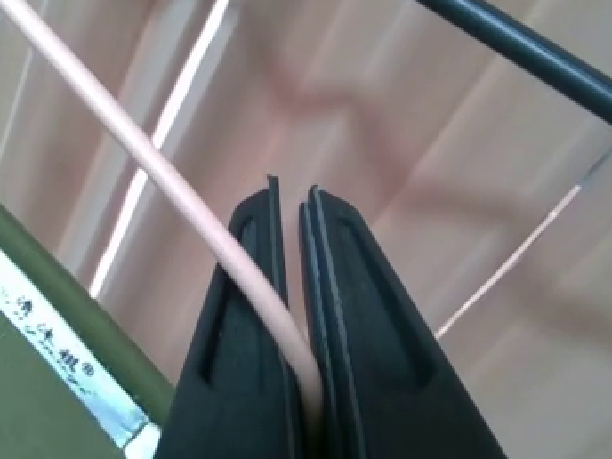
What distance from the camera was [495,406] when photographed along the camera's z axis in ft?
2.282

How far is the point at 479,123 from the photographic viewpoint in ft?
1.861

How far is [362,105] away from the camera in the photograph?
1.983ft

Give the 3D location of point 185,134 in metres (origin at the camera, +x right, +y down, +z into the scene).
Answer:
(-0.147, -0.116, 0.696)

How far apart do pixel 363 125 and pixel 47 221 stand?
0.499 m

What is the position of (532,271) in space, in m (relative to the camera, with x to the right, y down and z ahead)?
(0.234, 0.044, 0.617)

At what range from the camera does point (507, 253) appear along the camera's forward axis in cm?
61.8

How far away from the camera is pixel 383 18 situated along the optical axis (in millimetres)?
563

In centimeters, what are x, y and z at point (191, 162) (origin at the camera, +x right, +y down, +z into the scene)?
(-14.3, -8.3, 71.0)

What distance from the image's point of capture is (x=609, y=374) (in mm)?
632

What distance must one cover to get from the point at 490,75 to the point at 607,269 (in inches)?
8.88

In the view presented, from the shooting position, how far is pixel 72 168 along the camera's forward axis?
76.3 cm

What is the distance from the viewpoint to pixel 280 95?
63.2 centimetres

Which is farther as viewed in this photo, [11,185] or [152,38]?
[11,185]

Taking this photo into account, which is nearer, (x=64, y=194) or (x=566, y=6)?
(x=566, y=6)

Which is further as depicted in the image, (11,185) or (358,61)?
(11,185)

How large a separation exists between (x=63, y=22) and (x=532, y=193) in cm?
57.8

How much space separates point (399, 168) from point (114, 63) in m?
0.348

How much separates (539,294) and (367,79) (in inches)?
11.35

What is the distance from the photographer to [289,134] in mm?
647

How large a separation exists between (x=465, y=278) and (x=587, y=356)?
0.150 meters
